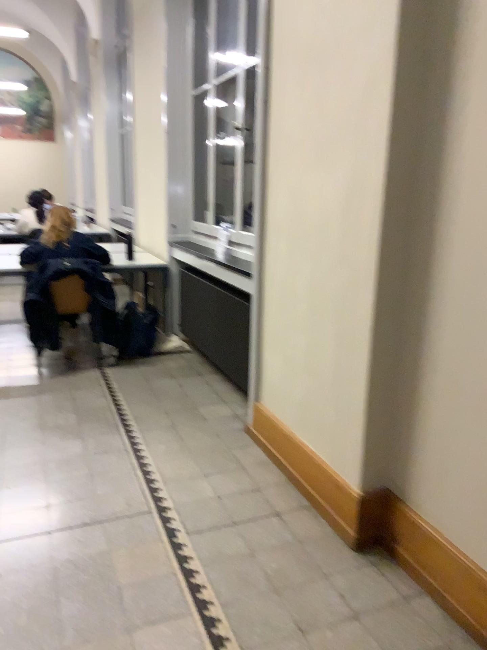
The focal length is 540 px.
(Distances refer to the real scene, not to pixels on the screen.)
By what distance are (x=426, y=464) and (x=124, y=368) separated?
2.69 metres

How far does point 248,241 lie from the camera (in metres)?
3.19

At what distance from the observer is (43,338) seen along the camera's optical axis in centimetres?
387

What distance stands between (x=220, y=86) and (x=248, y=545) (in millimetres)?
3452

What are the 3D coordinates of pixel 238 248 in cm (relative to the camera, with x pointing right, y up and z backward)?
(-2, 42, -329)

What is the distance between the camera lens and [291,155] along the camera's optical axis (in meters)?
2.36

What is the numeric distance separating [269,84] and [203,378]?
208cm

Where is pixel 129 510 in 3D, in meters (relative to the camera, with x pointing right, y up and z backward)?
(-0.47, -0.81, -2.26)

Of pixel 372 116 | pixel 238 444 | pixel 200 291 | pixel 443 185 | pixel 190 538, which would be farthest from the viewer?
pixel 200 291

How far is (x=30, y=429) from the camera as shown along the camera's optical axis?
3.00 meters

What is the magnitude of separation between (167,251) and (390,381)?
113 inches

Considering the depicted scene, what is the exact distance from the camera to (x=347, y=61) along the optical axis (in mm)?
1900

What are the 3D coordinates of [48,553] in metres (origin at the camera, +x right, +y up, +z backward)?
(-0.72, -0.87, -1.98)

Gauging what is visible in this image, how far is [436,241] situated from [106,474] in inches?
70.3

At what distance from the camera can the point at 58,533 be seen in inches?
82.6

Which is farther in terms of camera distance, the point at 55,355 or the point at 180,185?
the point at 180,185

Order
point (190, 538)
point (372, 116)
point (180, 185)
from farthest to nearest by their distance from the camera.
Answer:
point (180, 185) > point (190, 538) > point (372, 116)

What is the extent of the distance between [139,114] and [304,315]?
10.7 feet

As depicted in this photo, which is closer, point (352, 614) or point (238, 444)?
point (352, 614)

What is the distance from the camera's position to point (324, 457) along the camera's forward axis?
226 cm

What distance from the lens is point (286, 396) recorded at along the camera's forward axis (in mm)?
2547

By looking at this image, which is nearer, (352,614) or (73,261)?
(352,614)

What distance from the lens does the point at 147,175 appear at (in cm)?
479
